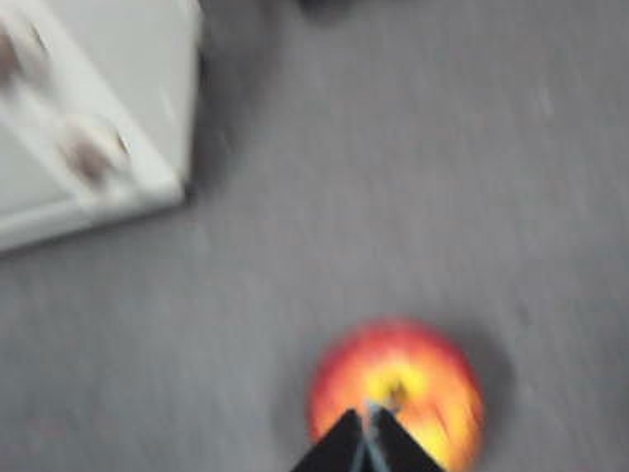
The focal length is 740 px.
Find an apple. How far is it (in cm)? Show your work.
Pixel: (395, 363)
Endpoints: (318, 368), (482, 411)
Apparent size = √((482 - 318)² + (411 - 368)²) = 170 px
Actual size ≈ 7.0 cm
Distance = focal length × actual size / apparent size = 740 × 7.0 / 170 = 30.5 cm
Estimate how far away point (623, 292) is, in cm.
36.2
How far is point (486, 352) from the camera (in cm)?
36.5
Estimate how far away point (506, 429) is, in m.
0.340
